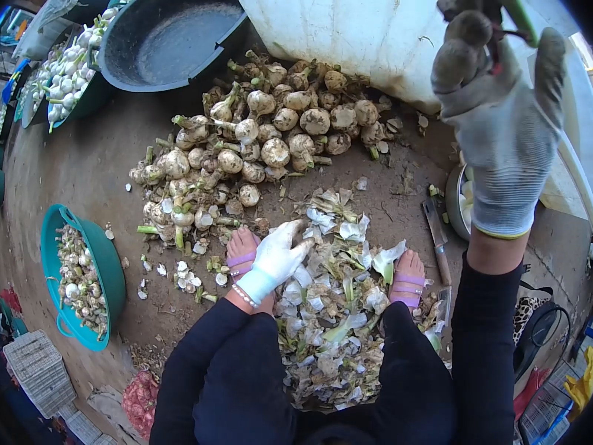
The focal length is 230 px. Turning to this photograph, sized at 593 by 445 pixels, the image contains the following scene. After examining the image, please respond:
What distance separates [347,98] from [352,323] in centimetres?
54.0

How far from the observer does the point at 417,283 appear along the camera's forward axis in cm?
49.2

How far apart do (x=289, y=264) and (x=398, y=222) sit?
31.8 cm

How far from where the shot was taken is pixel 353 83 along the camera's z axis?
17.05 inches

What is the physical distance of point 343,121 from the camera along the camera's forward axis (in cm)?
42.8

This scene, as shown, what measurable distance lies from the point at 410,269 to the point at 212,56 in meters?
0.670

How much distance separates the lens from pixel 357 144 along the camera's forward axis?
0.509 meters

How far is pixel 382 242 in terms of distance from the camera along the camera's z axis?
0.533 m

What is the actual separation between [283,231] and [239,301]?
0.134 m

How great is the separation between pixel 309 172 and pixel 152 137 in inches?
20.98

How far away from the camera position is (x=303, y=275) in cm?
51.3

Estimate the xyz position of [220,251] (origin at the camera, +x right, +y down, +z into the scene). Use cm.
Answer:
(-20.2, 7.7, 57.9)

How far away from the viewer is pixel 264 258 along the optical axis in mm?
365

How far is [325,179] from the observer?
0.528 meters

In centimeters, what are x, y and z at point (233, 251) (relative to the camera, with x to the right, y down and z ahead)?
(-14.6, 6.7, 51.4)

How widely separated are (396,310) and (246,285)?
1.029ft

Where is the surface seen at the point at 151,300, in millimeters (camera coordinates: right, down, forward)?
(-489, 267, 630)

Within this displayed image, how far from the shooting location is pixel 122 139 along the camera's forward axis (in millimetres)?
582
